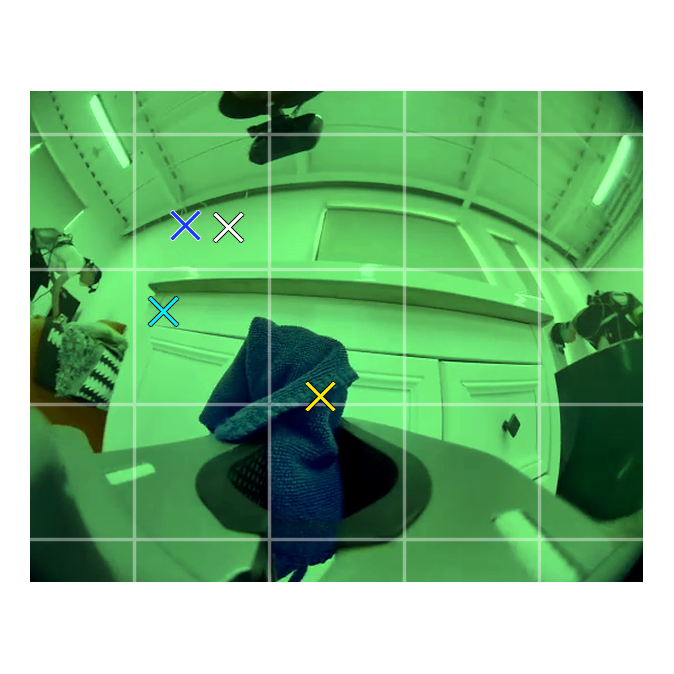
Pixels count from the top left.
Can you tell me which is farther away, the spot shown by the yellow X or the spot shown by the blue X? spot shown by the blue X
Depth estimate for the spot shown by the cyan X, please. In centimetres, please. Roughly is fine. 27
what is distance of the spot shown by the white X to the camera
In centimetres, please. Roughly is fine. 128
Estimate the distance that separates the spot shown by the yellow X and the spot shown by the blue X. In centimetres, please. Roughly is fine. 264
